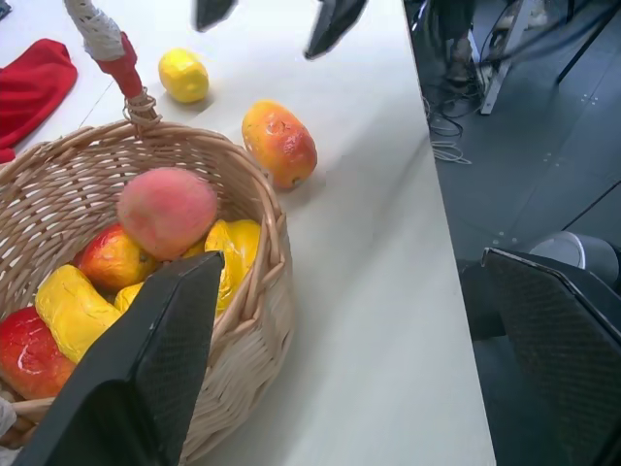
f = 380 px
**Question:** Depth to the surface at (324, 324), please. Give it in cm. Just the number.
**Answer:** 28.2

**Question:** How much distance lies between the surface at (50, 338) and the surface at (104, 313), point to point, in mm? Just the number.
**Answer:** 41

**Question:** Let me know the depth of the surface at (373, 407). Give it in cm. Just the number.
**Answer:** 24.6

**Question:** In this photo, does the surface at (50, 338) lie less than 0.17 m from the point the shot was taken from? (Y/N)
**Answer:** N

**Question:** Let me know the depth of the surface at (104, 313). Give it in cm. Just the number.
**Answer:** 21.9

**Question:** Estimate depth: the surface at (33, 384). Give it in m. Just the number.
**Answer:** 0.211

